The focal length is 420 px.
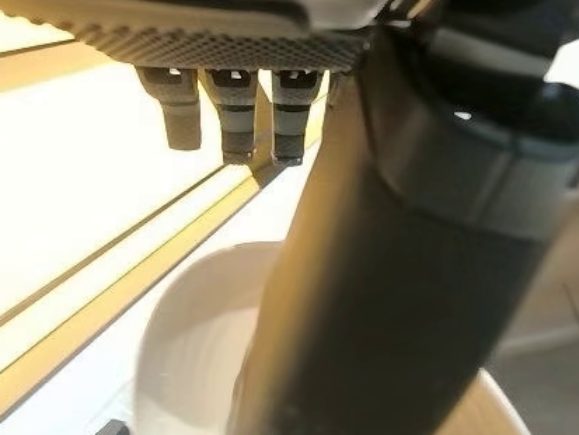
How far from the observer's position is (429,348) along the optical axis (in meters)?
0.068

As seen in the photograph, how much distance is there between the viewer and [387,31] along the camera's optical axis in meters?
0.055

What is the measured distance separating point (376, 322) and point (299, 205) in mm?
23

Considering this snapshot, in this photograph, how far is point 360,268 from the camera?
64mm

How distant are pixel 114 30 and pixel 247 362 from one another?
0.076 m

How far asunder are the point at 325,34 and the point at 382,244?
3.2cm

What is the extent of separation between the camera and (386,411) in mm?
77

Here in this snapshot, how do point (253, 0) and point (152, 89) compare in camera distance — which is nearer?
point (253, 0)

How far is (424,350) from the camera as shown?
6.9cm

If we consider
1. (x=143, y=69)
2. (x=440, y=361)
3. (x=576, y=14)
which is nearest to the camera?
(x=576, y=14)

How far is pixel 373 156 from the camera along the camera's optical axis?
0.057 m

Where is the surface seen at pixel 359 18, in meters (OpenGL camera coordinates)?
(0.010, 0.027, -0.057)

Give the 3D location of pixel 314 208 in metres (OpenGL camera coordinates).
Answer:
(0.004, 0.001, -0.070)

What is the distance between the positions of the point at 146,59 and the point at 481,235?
0.217 feet

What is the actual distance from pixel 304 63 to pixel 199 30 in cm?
2.3

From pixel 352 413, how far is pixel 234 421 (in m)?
0.037

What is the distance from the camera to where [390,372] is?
7.2 centimetres

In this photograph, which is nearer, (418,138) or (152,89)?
(418,138)

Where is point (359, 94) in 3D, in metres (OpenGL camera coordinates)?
(0.010, 0.017, -0.059)

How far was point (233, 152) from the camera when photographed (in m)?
0.177

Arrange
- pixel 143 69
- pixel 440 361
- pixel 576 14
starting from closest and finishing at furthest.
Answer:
pixel 576 14 < pixel 440 361 < pixel 143 69

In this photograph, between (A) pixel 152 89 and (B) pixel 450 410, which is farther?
(A) pixel 152 89

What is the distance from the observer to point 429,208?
0.056 metres
